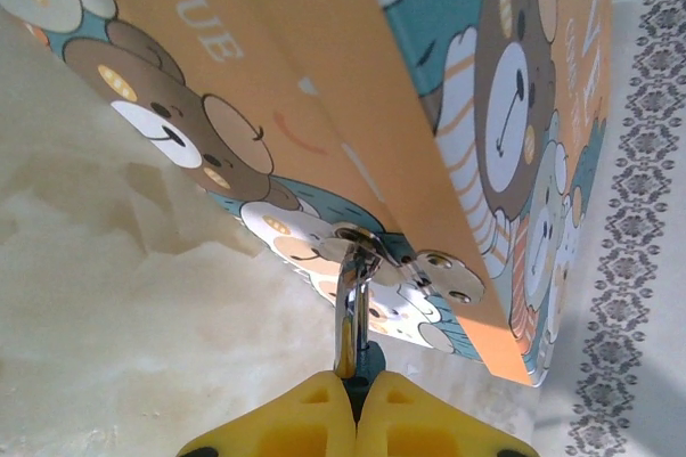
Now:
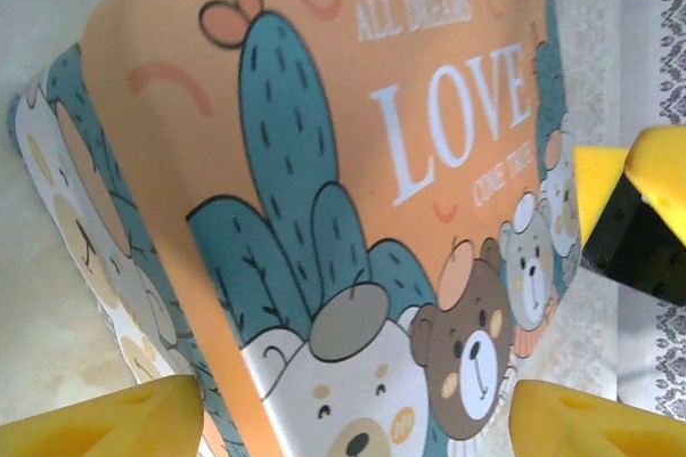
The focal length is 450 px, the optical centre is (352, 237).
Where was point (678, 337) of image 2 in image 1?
[594, 406]
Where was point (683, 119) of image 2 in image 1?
[631, 196]
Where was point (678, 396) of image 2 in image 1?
out of view
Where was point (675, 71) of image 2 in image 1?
[631, 151]
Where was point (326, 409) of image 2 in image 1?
moved
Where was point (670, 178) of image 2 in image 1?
out of view
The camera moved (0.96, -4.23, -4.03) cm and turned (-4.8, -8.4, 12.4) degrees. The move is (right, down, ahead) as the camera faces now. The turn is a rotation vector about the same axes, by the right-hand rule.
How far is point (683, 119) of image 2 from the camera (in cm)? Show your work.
In image 1: (631, 196)
Lens distortion: small
Without the rotation = (631, 196) rotated by (4.8, 8.4, -12.4) degrees = (716, 76)
Disparity in y = 76 - 119 = -43 px
Pixels from centre = 76 - 237 = -161 px
Depth = (focal length × move down - pixels from centre × move ahead) / disparity = (450 × (-4.23) - (-161) × (-4.03)) / (-43) = (-1903.5 - 648.83) / (-43) = -2552.33 / (-43) = 59.4 cm
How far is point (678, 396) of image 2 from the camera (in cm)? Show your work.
In image 1: out of view, so can't triangulate
Estimated depth ≈ 62.0 cm
